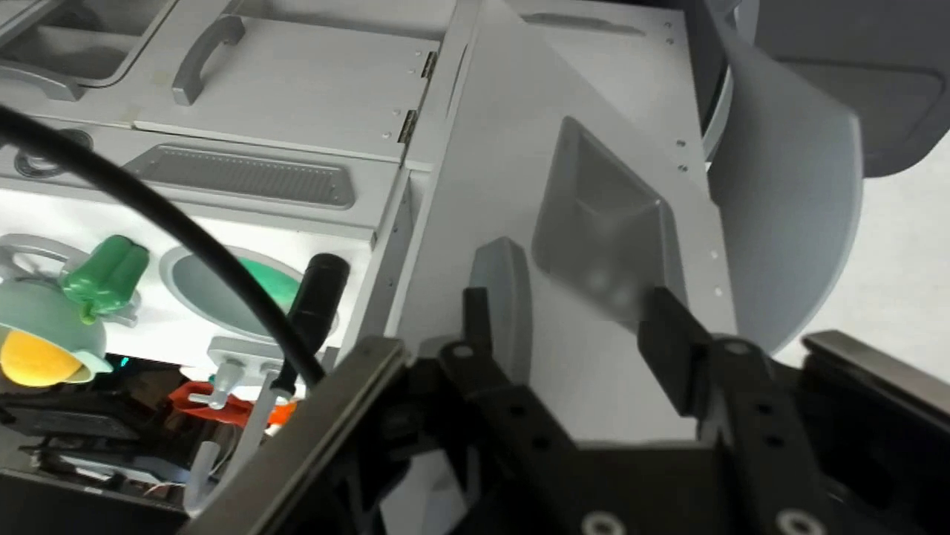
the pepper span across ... 4.4 cm
